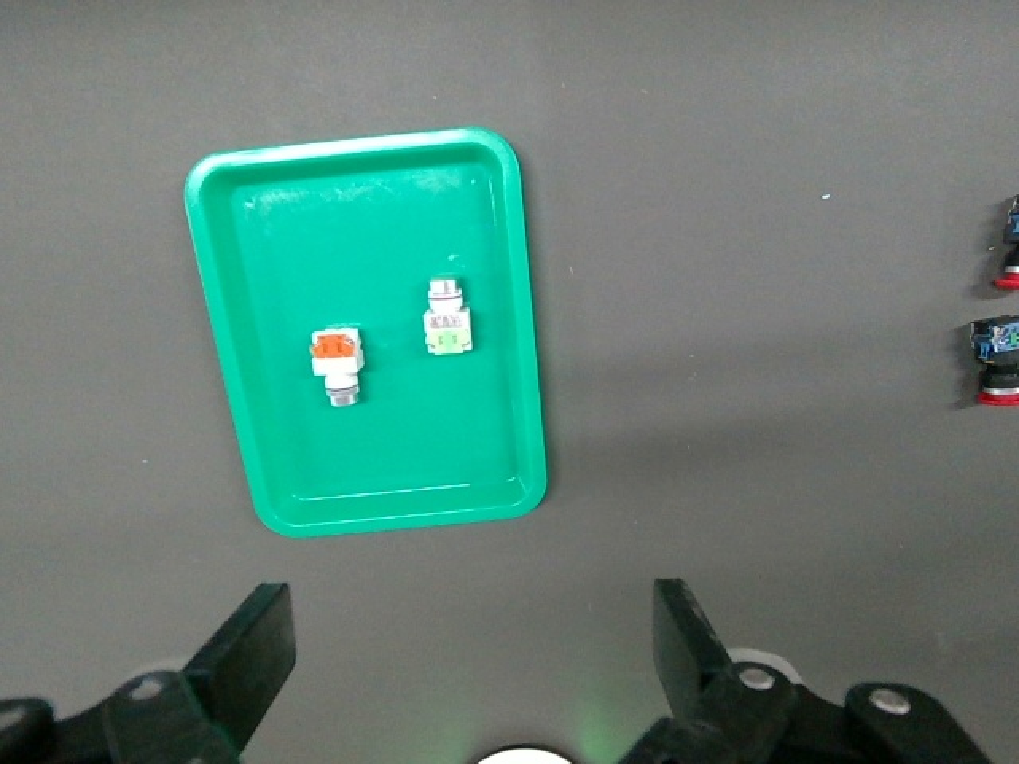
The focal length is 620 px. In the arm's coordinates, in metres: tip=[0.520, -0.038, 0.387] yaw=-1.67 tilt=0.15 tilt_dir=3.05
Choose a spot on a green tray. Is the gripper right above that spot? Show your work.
Green tray: pixel (316, 234)
Where the gripper would land: (501, 354)
Error right in the image ≈ -0.152 m
Error up in the image ≈ 0.105 m
Image right, in the arm's axes = (cos(yaw), sin(yaw)) = (cos(-1.67), sin(-1.67)) = (-0.099, -0.995)
Image up, in the arm's axes = (-sin(yaw), cos(yaw)) = (0.995, -0.099)
Move = error right * image right + error up * image up = -0.152 * (-0.099, -0.995) + 0.105 * (0.995, -0.099) = (0.120, 0.141) m
Target = tip + move = (0.520, -0.038) + (0.120, 0.141) = (0.640, 0.103) m
Distance to move = sqrt(0.120^2 + 0.141^2) = 0.185 m
Lined up (within 0.02 m)? 0.185 >= 0.02, so no
